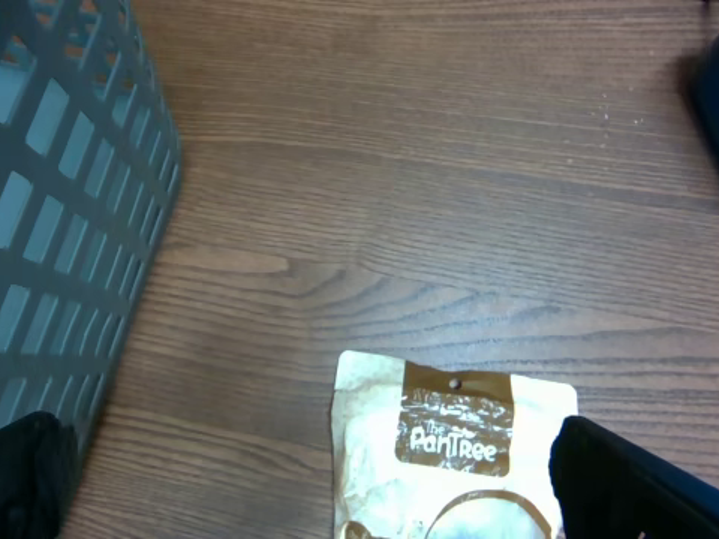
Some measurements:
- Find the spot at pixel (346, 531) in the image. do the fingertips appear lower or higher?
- In the image, the fingertips appear higher than the spot at pixel (346, 531).
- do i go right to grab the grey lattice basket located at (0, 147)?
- no
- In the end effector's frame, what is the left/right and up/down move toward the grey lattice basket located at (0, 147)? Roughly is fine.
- Move 0.10 meters left and 0.04 meters up.
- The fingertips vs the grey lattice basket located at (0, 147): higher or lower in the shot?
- In the shot, the fingertips appear lower than the grey lattice basket located at (0, 147).
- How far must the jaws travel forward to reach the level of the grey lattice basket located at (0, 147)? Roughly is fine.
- It's 0.09 meters.
